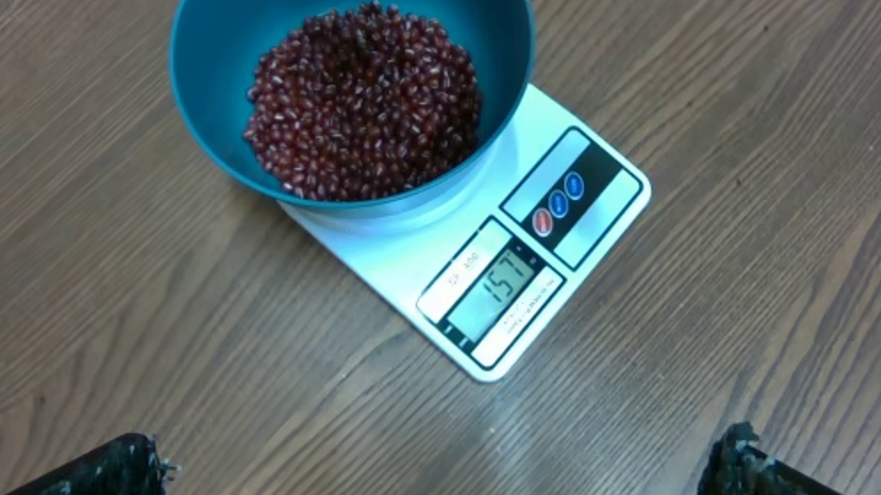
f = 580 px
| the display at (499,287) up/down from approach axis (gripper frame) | down: 0.077 metres |
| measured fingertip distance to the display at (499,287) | 0.222 metres |
